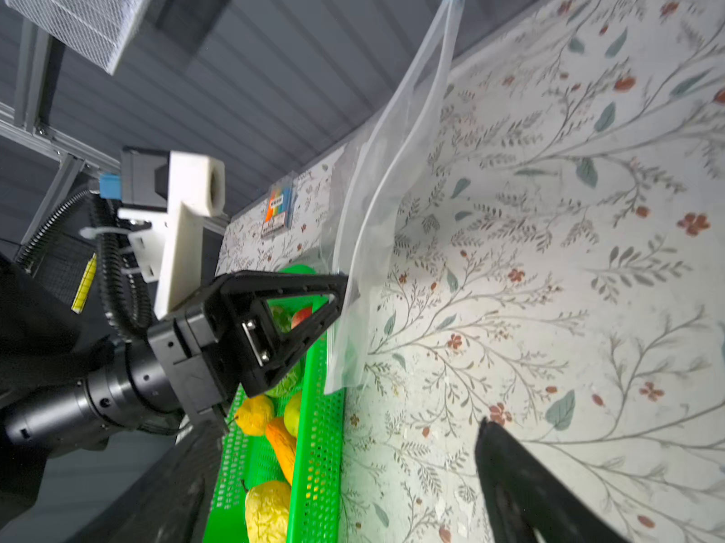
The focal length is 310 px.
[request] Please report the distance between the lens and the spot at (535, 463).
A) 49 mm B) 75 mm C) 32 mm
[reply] B)
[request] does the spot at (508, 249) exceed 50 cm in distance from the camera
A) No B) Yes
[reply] A)
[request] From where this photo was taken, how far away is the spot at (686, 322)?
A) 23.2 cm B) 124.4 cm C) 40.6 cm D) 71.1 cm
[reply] A)
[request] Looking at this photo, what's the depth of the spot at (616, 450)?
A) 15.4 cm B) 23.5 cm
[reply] B)
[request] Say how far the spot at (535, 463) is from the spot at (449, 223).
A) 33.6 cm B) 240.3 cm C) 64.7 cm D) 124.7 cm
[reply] A)
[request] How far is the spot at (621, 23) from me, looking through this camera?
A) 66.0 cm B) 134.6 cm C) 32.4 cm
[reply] C)
